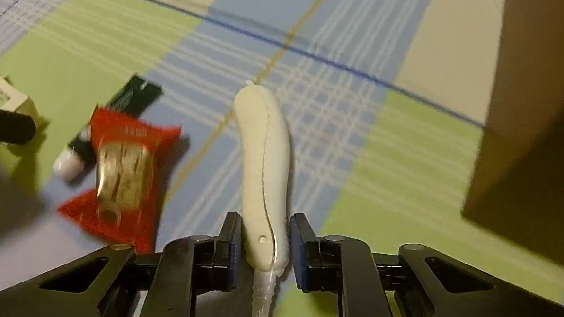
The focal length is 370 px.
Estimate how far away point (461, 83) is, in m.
0.216
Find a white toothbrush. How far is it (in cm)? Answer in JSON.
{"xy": [261, 123], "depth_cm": 18.9}
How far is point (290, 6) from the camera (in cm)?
26.0
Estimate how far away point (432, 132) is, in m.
0.198
